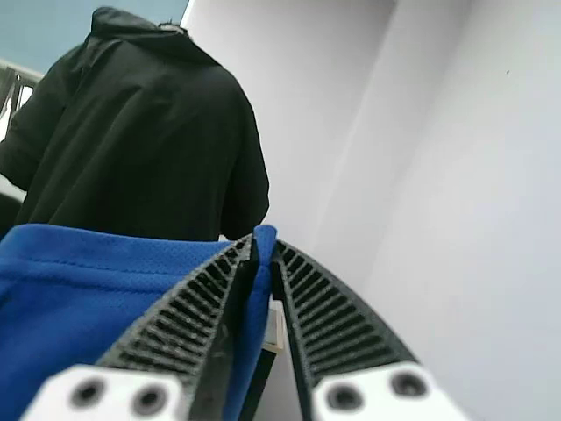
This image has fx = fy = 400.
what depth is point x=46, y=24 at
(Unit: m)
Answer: Approximately 1.77 m
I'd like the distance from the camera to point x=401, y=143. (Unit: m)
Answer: Approximately 1.36 m
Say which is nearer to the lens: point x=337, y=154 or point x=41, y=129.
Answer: Point x=41, y=129
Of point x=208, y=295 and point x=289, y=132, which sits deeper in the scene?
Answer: Point x=289, y=132
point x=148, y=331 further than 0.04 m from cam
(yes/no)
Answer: Yes
